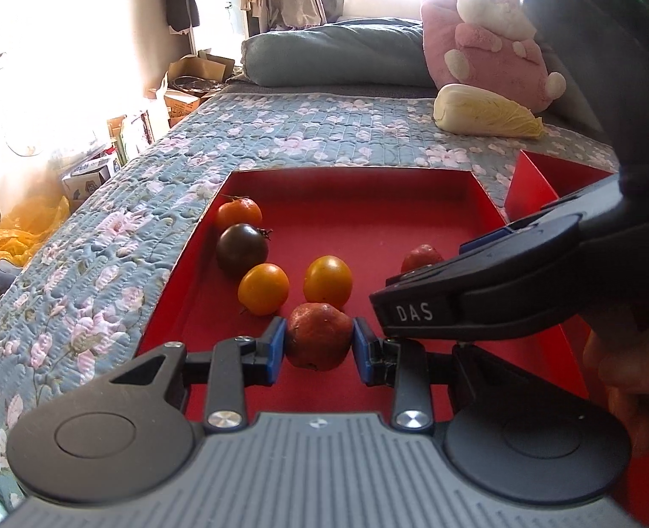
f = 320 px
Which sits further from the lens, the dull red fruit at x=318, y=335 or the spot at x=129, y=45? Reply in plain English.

Seen from the camera, of the spot at x=129, y=45 and the dull red fruit at x=318, y=335 the further one is the spot at x=129, y=45.

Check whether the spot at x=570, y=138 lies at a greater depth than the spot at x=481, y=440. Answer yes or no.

yes

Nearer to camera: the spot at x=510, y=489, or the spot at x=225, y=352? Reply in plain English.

Comparing the spot at x=510, y=489 and the spot at x=225, y=352, the smaller distance from the camera belongs to the spot at x=510, y=489.

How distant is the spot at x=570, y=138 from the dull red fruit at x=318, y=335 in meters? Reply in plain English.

distance from the dull red fruit at x=318, y=335 to the spot at x=570, y=138 is roughly 0.660 meters

